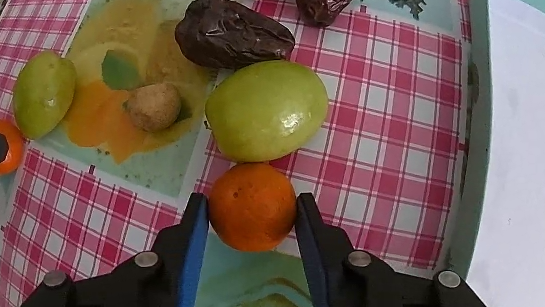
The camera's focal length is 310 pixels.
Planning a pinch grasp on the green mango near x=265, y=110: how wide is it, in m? About 0.048m across.
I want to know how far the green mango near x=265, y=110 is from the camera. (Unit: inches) I'd estimate 4.4in.
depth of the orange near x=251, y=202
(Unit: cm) The camera is 10.7cm from the orange near x=251, y=202.
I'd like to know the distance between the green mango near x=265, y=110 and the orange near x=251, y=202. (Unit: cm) It's about 3.4cm.
